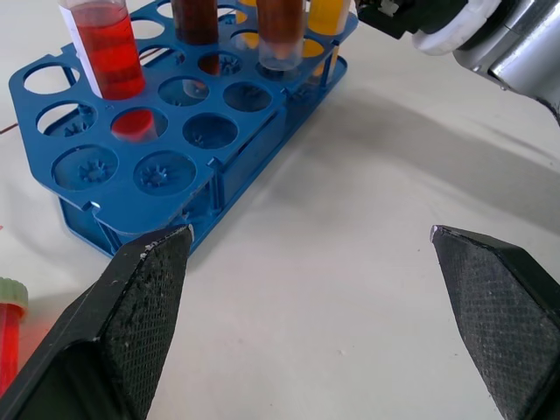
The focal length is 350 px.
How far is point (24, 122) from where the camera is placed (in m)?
0.18

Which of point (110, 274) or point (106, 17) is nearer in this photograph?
point (110, 274)

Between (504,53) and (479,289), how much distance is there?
16.2 cm

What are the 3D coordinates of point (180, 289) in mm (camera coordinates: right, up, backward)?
(-26, -20, -90)

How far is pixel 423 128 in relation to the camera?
0.27 metres

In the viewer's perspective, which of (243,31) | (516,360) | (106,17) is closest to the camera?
(516,360)

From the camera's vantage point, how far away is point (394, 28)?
184 mm

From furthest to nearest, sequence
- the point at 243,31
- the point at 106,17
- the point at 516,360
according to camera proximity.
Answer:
the point at 243,31
the point at 106,17
the point at 516,360

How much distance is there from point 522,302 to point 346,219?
0.499ft

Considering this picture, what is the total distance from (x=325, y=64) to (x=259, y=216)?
13.3 centimetres

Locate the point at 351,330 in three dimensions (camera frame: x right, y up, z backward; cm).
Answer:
(3.5, -6.0, -17.5)

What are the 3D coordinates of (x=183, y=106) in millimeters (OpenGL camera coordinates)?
(-55, 60, -195)

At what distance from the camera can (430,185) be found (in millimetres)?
238

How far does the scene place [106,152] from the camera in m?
0.18

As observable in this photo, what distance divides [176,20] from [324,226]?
161 millimetres

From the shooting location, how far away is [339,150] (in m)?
0.25

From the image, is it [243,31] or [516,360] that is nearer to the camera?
[516,360]

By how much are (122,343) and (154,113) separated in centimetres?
16.4

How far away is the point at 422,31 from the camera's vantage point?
184 millimetres

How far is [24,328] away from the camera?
0.529 ft

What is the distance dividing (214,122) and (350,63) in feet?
0.57

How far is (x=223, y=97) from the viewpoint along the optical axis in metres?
0.20
